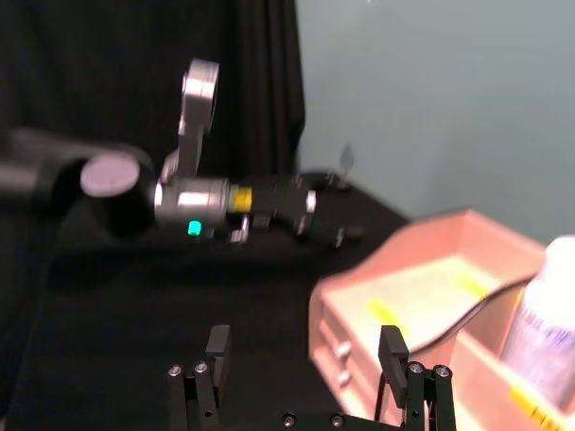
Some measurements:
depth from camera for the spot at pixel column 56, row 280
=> 0.518 m
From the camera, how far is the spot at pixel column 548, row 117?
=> 0.435 m
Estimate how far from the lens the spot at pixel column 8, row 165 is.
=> 0.375 m
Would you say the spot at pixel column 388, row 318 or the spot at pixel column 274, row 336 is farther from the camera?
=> The spot at pixel column 274, row 336
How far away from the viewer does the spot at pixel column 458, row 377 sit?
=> 0.282 m
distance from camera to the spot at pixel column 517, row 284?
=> 0.288 m
